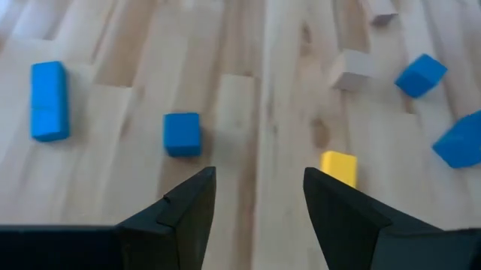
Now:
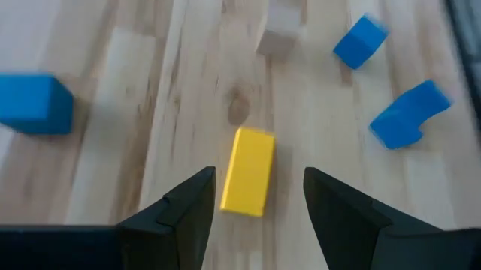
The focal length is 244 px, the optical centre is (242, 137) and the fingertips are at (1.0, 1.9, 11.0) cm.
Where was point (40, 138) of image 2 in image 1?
[182, 160]
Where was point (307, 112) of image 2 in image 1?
[378, 136]
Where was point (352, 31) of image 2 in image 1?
[413, 67]
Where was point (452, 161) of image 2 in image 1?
out of view
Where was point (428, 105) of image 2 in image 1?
out of view
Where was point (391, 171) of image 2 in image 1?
[455, 187]
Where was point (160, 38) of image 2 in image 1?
[257, 79]
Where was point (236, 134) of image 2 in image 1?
[324, 155]
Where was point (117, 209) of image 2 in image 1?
[239, 215]
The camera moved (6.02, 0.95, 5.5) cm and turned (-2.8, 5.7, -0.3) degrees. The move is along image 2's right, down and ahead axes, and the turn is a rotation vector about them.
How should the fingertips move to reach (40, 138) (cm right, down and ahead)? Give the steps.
In image 1: (182, 160)
Lens distortion: small
Corrected for the turn = (182, 160) rotated by (2.8, -5.7, 0.3) degrees = (156, 148)
Parallax in x = 156 - 40 = 116 px
Pixels from centre = 156 - 242 = -86 px
Depth = (focal length × move right - pixels from centre × move ahead) / parallax = (244 × 6.02 - (-86) × 5.5) / 116 = (1468.88 - (-473)) / 116 = 1941.88 / 116 = 16.7 cm
Right of the camera ≈ -14.0 cm
Down from the camera ≈ 0.1 cm
From the fingertips = (right, down, depth) - fingertips = (-14.0, 0.1, 16.7) - (1.0, 1.9, 11.0) = (-15.0, -1.8, 5.7) cm
Is that point where the fingertips would close? no
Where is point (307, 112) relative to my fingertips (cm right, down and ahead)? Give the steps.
In image 1: (378, 136)
Lens distortion: small
Corrected for the turn = (378, 136) rotated by (2.8, -5.7, 0.3) degrees = (348, 125)
Parallax in x = 348 - 307 = 41 px
Pixels from centre = 348 - 242 = 106 px
Depth = (focal length × move right - pixels from centre × move ahead) / parallax = (244 × 6.02 - 106 × 5.5) / 41 = (1468.88 - 583) / 41 = 885.88 / 41 = 21.6 cm
Right of the camera = (x - centre x) × depth / focal length = (307 - 242) × 21.6 / 244 = 5.8 cm
Down from the camera = (y - centre y) × depth / focal length = (112 - 137) × 21.6 / 244 = -2.2 cm
From the fingertips = (right, down, depth) - fingertips = (5.8, -2.2, 21.6) - (1.0, 1.9, 11.0) = (4.8, -4.1, 10.6) cm
Is that point where the fingertips would close? no
